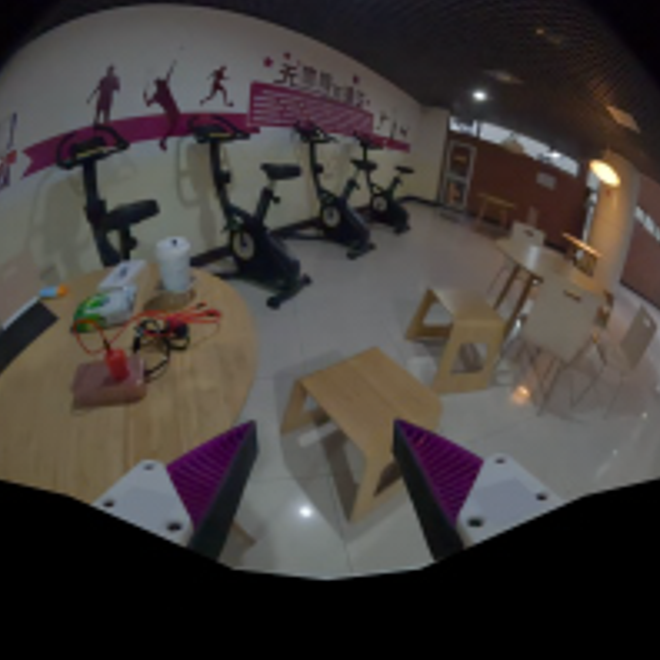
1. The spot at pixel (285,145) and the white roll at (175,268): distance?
Roughly 114.9 inches.
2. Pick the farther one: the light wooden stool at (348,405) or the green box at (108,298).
The light wooden stool.
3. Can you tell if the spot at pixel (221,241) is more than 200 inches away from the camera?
No.
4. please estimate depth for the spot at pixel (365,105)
Roughly 142.5 inches.
